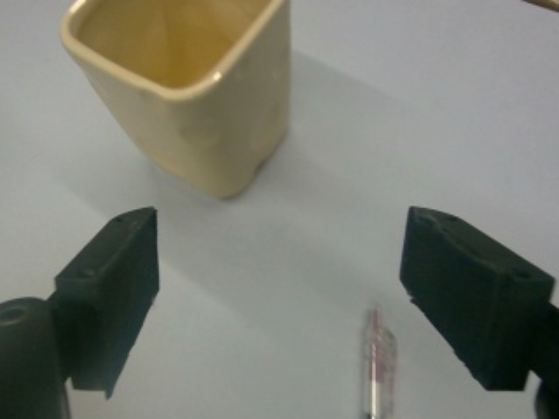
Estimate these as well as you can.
Operator: How far are pixel 463,376 and pixel 241,206 from each other? Measure in inches.
Robot: 6.1 inches
Operator: Find out if the cup seen at 191,96 is farther than 4 inches from the camera
Reply YES or NO.
Robot: YES
Operator: Using depth, how far is the pen seen at 378,365 from the cup seen at 191,96? Measure in inches.
Robot: 6.6 inches
Operator: So how far away from us is the pen seen at 378,365 in this picture? Measure in inches.
Robot: 8.2 inches
Operator: Who's closer to the camera, pixel 222,386 or pixel 241,206?
Robot: pixel 222,386
Operator: Tell me how far into the scene pixel 296,247 sits, measured from the camera. Measure in inches.
Robot: 9.3 inches
Operator: Quick one: depth of pixel 463,376? Measure in inches.
Robot: 8.1 inches
